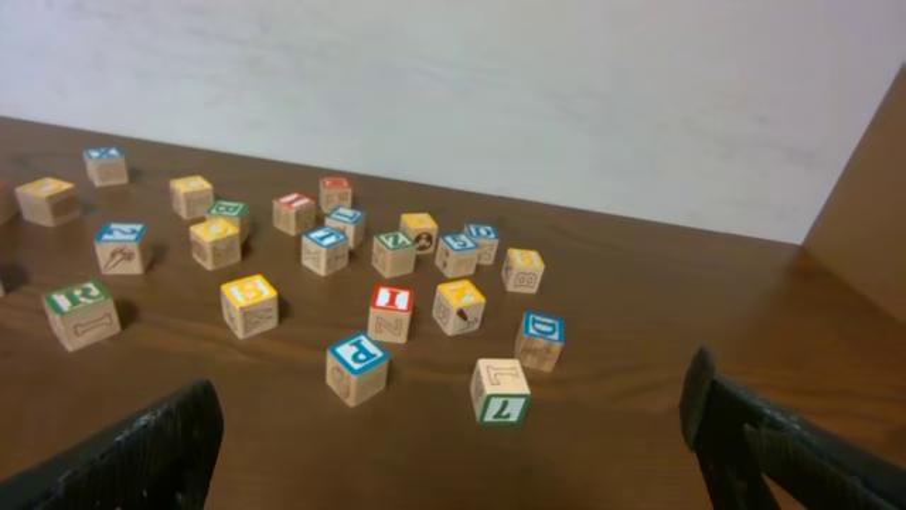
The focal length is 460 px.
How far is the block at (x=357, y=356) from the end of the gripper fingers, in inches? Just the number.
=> 8.2
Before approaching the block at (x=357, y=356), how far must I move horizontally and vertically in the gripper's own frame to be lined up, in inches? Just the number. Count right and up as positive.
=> [-2.3, -4.3]
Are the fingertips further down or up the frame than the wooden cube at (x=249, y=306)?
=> down
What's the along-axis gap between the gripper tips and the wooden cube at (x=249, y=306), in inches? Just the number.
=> 7.9
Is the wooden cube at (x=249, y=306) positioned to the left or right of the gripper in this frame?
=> left
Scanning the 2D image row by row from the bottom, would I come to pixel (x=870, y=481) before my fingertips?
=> yes
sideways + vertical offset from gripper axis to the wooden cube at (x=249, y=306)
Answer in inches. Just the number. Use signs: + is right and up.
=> [-5.4, -3.7]
